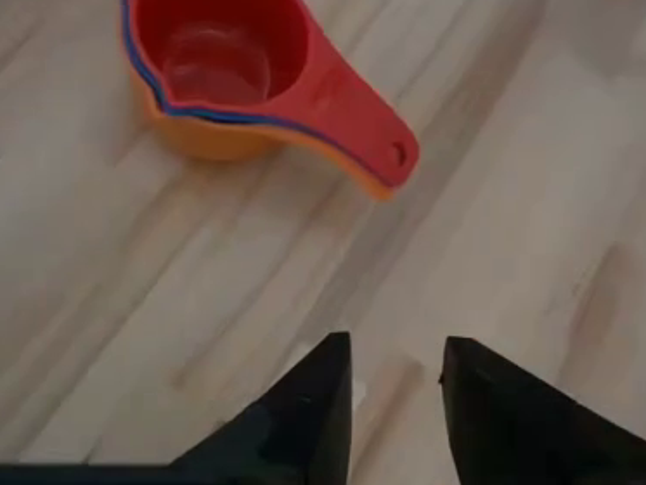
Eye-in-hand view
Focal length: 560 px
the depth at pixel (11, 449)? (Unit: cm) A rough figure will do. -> 23 cm
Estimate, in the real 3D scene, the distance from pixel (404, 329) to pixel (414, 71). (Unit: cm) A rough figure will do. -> 15 cm
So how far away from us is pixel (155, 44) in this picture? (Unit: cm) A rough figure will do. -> 26 cm
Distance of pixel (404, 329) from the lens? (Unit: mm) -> 291 mm
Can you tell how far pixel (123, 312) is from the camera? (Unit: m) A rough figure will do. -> 0.26 m
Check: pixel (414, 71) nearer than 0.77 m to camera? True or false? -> true
